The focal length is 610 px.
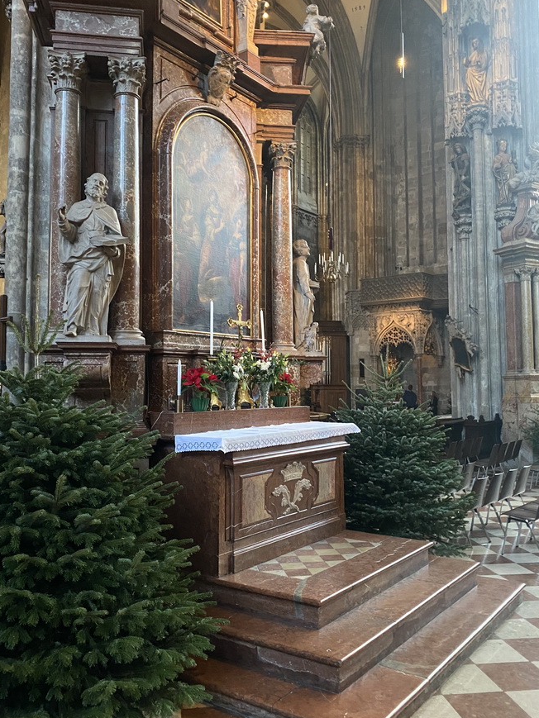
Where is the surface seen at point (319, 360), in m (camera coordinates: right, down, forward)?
(0.61, 0.02, 7.46)

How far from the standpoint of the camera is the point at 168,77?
5.94 metres

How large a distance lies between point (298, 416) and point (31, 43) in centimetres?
459

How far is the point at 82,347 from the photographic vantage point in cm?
481

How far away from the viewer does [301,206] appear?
2548 centimetres

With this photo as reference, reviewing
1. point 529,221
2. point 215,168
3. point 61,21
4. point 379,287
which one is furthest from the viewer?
point 379,287

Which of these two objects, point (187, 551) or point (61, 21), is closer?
point (187, 551)

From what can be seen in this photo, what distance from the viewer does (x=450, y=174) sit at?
15359mm

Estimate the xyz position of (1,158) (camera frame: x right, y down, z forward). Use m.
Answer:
(-6.20, -4.65, 13.92)

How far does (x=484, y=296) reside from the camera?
1410 cm

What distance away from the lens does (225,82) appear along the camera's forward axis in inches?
245

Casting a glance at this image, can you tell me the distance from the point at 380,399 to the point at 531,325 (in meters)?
8.10

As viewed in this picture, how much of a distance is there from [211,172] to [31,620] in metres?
4.85

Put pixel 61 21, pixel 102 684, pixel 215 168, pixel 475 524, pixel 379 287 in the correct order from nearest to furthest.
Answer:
pixel 102 684 → pixel 61 21 → pixel 215 168 → pixel 475 524 → pixel 379 287

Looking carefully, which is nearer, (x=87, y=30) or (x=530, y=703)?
(x=530, y=703)

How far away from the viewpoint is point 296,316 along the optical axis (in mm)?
7464

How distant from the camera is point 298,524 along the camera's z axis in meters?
5.11

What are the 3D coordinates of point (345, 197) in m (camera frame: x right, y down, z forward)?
(2.95, -6.26, 23.47)

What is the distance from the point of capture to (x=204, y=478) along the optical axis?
14.4 ft

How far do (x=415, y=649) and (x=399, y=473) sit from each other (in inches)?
89.3

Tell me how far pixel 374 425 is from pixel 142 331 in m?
2.59

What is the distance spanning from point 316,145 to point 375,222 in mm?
6085
